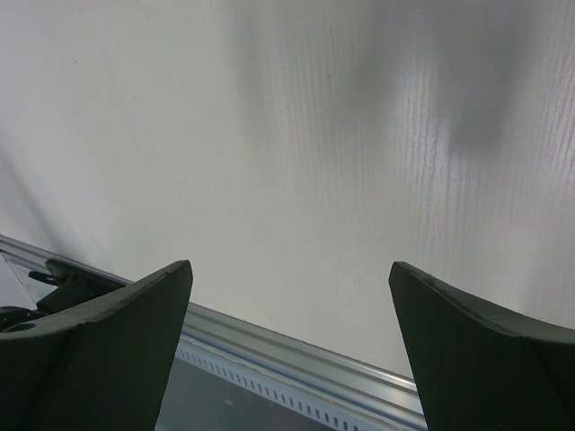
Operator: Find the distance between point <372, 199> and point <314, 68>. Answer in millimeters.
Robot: 91 mm
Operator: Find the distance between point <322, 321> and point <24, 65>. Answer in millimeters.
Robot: 382 mm
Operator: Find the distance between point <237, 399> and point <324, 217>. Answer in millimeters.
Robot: 345 mm
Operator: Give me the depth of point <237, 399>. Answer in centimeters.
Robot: 48.4 cm
